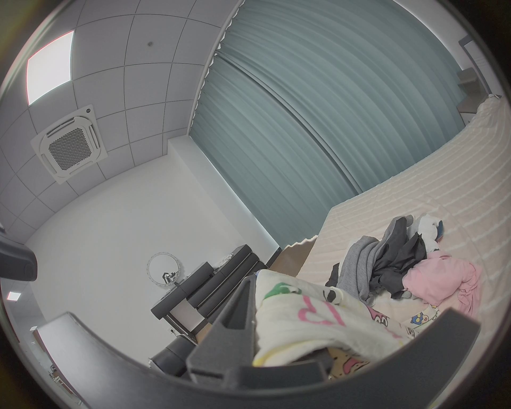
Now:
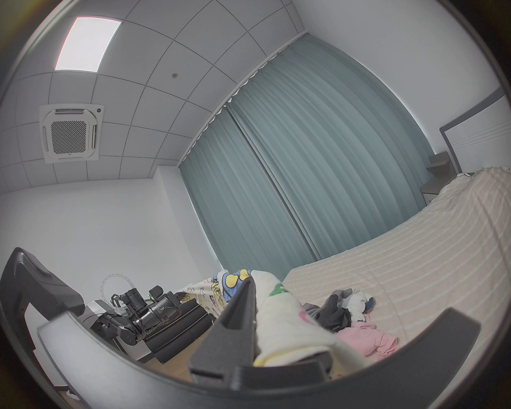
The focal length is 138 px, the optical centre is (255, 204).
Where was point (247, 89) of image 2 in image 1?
[234, 29]
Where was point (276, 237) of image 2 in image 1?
[308, 177]
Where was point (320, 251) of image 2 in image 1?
[360, 183]
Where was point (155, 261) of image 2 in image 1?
[191, 230]
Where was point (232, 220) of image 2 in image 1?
[258, 169]
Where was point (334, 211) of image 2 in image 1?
[370, 134]
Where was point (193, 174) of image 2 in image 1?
[205, 136]
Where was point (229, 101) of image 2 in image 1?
[219, 47]
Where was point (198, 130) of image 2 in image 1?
[196, 89]
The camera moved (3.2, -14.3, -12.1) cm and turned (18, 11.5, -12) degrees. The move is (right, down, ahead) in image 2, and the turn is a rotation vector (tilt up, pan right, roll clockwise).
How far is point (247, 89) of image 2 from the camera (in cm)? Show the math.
Match in image 1: (234, 29)
Lens distortion: too large to triangulate
Depth by eye ~ 164.8 cm
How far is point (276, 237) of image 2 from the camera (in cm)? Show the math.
Match in image 1: (308, 177)
Lens distortion: small
Corrected for the turn = (308, 177) rotated by (-18, -11.5, 12) degrees = (278, 229)
Parallax in y = 229 - 237 = -8 px, too small to triangulate
Depth by eye ~ 169.1 cm
